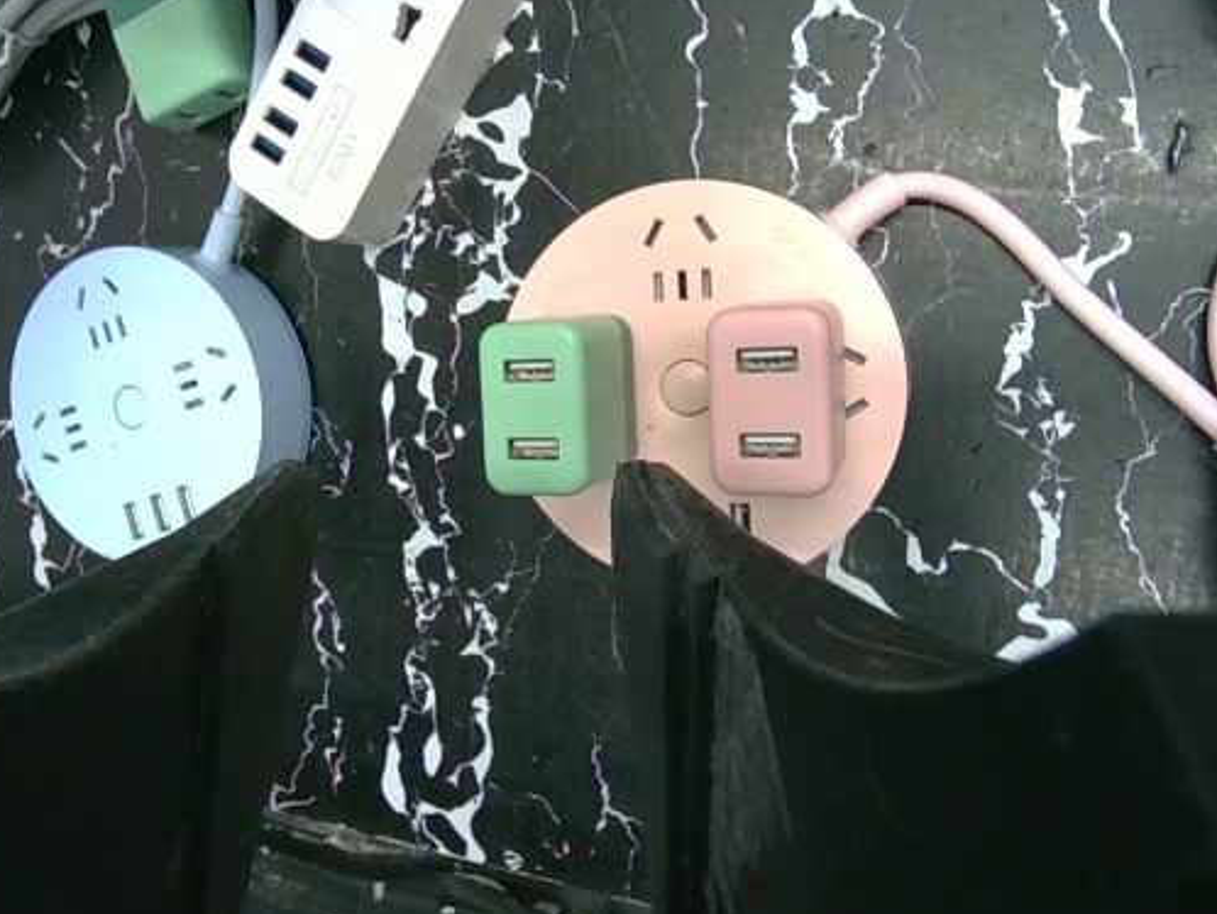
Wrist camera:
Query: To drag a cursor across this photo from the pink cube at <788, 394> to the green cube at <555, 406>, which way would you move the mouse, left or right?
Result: left
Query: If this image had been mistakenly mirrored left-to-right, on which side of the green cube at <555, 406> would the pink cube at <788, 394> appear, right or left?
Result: left
